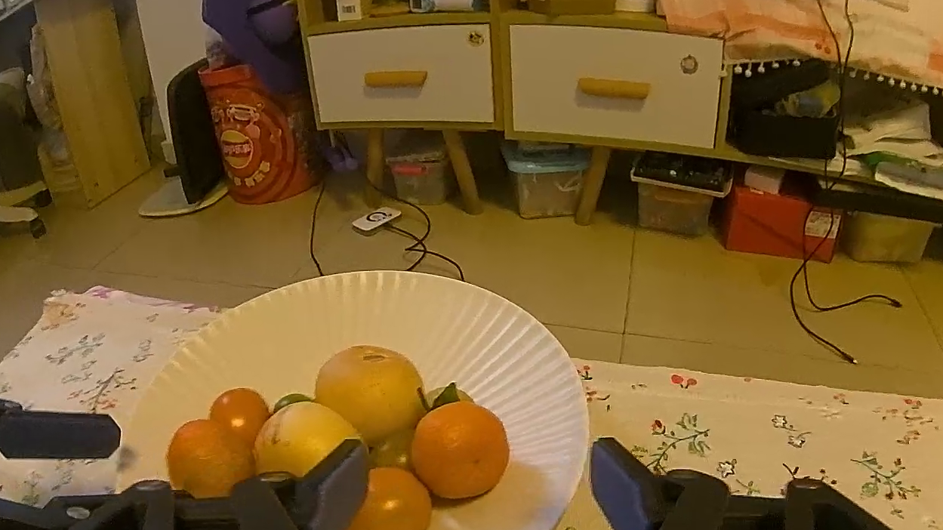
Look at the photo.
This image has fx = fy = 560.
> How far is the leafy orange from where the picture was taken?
20.5 cm.
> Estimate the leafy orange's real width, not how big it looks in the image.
3.9 cm.
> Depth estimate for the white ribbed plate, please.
28.6 cm.
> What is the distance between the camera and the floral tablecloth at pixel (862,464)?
22.9 cm.
